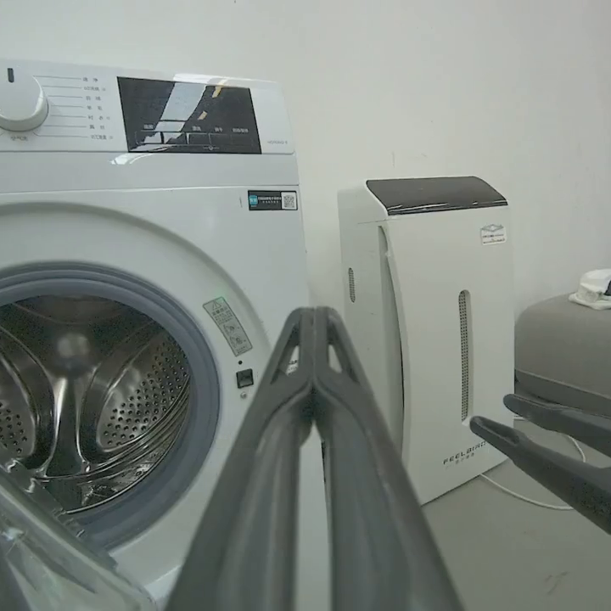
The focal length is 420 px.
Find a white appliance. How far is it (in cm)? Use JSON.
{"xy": [425, 226], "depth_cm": 85.6}
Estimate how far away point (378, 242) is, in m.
0.855
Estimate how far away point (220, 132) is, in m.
0.493
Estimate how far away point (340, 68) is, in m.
1.098
